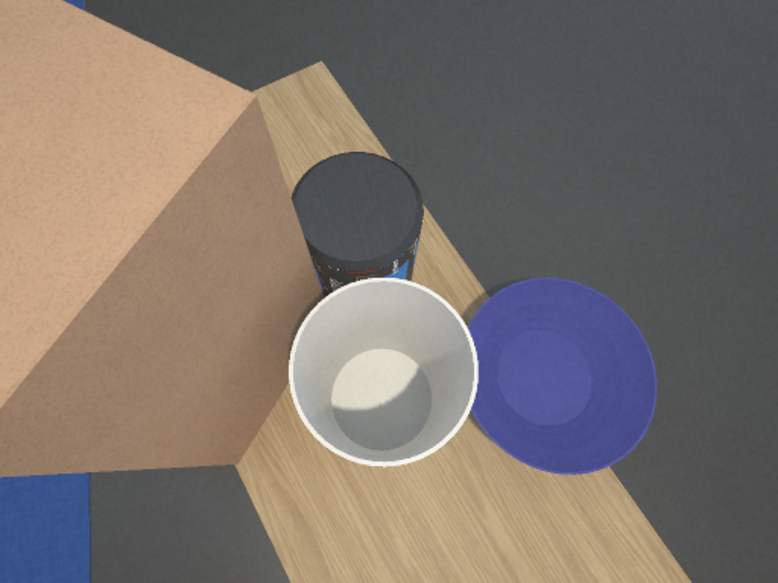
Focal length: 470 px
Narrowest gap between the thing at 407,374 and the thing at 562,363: 13 millimeters
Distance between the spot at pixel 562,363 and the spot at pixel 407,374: 111 millimeters
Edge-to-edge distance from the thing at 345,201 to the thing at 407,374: 13 millimeters
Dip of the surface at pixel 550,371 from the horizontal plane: 0°
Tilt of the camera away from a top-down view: 19°
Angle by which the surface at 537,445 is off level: 42°
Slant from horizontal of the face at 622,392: 42°
